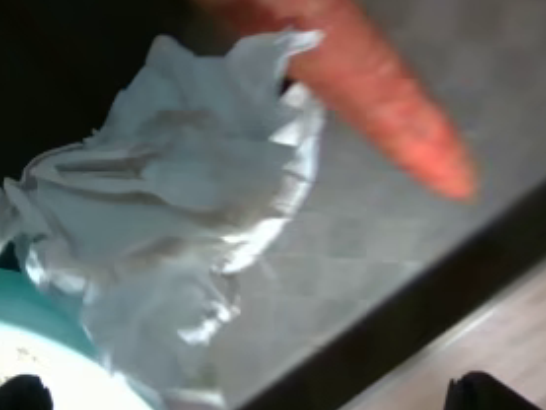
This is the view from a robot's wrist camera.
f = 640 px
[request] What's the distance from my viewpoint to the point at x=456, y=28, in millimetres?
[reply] approximately 165mm
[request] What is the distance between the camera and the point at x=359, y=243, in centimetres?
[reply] approximately 18.0cm
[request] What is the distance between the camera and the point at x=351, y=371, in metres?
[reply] approximately 0.186m
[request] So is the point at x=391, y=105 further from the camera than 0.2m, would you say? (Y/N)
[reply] N
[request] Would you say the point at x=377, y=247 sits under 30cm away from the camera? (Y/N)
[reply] Y
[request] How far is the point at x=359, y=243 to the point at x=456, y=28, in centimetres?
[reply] approximately 6.2cm
